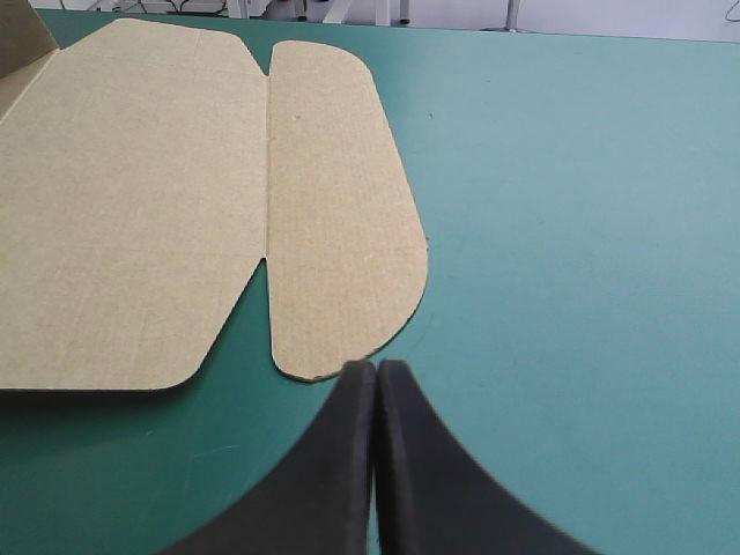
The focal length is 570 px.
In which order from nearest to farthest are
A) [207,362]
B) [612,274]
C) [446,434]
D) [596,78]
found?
[446,434], [207,362], [612,274], [596,78]

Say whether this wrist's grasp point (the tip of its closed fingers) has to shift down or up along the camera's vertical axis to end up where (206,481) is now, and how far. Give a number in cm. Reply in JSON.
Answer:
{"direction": "down", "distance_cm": 6.2}

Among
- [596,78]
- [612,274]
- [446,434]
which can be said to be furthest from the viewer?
[596,78]

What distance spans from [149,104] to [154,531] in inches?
14.07

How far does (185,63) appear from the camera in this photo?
55.2 cm

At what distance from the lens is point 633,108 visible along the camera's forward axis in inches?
19.32

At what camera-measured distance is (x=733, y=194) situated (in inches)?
15.44

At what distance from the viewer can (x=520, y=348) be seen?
0.289 meters

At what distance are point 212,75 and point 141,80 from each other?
0.062 m

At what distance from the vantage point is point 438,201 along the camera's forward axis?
388mm

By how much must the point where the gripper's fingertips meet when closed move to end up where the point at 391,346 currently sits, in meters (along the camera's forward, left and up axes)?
(0.168, -0.010, -0.017)

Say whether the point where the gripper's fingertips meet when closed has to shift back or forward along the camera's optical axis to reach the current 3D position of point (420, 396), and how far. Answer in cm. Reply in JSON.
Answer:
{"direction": "back", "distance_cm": 2.0}

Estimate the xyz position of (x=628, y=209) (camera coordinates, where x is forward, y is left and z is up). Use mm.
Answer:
(378, -171, 27)

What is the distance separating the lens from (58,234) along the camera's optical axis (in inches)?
13.39

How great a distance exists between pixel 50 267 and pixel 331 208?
168mm

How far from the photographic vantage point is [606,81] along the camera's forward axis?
0.532m

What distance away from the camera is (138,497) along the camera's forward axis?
23.1 cm

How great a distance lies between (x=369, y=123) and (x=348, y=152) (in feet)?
0.163

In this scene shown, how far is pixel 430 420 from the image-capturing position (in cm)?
9.3

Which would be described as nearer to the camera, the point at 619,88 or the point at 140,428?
the point at 140,428

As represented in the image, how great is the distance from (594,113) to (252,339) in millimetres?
352

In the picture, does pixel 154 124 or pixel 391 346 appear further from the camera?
pixel 154 124

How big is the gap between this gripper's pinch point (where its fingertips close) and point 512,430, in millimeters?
152

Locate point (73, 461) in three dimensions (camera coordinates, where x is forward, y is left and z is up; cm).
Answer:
(24.3, 12.4, -8.9)

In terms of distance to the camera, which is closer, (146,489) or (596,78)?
(146,489)

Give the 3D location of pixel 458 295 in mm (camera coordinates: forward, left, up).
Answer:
(318, -50, -25)

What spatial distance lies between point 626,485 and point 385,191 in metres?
0.232
